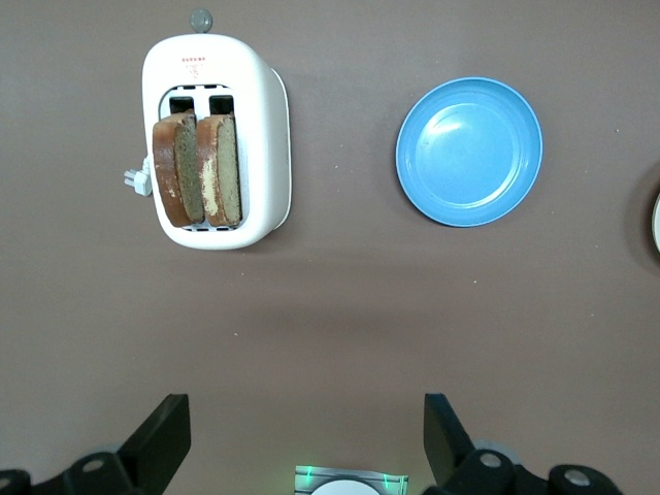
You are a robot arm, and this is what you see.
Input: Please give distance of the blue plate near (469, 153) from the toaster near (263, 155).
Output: About 29.9 cm.
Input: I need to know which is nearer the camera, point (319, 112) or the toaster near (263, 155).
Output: It looks like the toaster near (263, 155) is nearer.
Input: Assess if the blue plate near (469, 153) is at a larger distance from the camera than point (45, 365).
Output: No.
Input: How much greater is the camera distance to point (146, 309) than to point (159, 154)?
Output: That's about 28.4 cm.
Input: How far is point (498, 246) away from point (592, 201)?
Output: It comes to 14.6 cm.
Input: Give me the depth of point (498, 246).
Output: Approximately 59.2 cm.
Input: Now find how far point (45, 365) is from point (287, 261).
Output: That's roughly 44.7 cm.
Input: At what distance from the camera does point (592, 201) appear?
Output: That's 57.3 cm.
